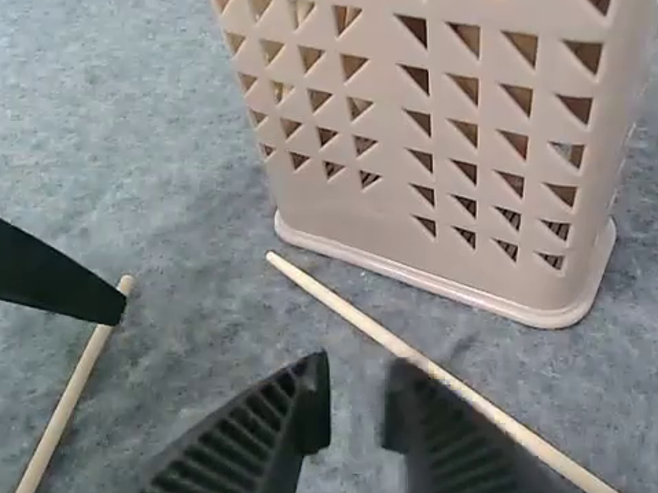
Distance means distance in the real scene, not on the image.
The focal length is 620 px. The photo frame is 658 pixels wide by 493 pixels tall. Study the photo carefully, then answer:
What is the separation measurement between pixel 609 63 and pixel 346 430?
13.6 cm

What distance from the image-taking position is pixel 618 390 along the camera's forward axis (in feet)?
0.655

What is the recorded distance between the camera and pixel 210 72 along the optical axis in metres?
0.372

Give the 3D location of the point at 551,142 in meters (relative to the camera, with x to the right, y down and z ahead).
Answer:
(0.065, -0.031, 0.178)

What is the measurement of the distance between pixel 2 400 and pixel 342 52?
0.173 m

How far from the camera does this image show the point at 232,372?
226mm

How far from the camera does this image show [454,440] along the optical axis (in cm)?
9.8

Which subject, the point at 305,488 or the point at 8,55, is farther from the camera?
the point at 8,55

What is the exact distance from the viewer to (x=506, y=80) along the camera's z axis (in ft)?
0.564

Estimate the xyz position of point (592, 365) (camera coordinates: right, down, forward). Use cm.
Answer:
(9.0, 4.1, 20.7)

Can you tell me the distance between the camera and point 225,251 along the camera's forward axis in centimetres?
26.7

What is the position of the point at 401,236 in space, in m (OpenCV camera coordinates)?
(0.028, -0.004, 0.239)

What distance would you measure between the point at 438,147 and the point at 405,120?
0.014 meters

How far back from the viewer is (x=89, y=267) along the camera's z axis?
275mm

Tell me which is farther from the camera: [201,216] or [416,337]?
[201,216]

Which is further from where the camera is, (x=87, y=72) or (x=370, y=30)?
(x=87, y=72)

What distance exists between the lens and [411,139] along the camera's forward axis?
205 mm

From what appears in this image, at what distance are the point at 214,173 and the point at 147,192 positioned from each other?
1.27 inches

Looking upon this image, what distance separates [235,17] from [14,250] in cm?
10.0

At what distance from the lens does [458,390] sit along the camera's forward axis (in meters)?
0.208

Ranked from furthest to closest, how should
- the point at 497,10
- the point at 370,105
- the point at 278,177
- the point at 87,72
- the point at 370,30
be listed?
1. the point at 87,72
2. the point at 278,177
3. the point at 370,105
4. the point at 370,30
5. the point at 497,10

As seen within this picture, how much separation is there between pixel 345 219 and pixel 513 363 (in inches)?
3.40

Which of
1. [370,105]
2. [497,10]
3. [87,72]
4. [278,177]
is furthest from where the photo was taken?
[87,72]
